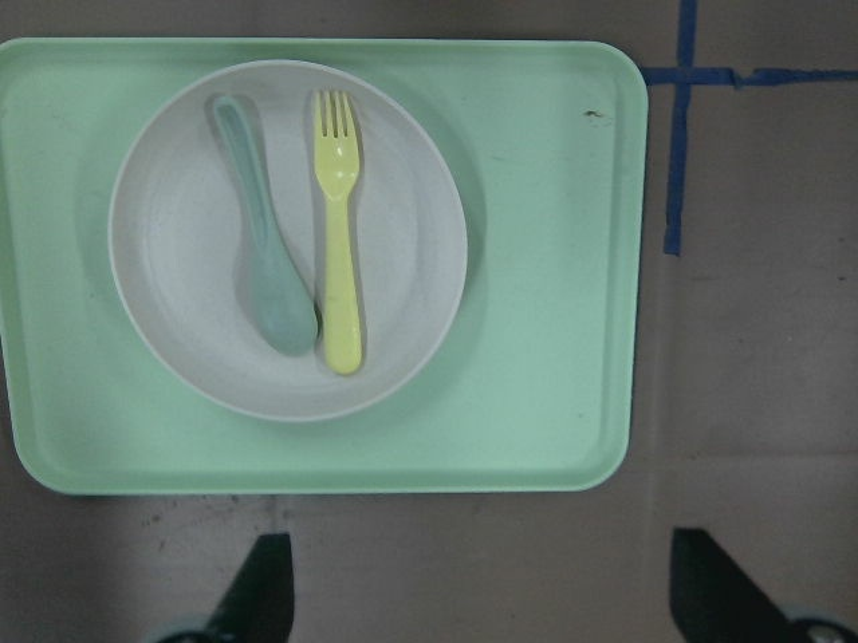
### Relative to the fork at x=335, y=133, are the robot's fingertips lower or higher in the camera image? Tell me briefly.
In the camera image, the robot's fingertips appear lower than the fork at x=335, y=133.

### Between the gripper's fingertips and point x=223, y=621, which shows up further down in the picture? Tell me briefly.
Point x=223, y=621 is further down in the picture.

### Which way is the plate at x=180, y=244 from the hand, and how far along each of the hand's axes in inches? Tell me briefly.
6.2 inches to the left, 3.3 inches up and 8.2 inches forward.

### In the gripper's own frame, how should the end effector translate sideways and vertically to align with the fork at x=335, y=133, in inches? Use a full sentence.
It's 2.7 inches to the left and 5.8 inches up in the gripper's frame.

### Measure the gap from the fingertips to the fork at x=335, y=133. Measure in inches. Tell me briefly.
10.4 inches away.

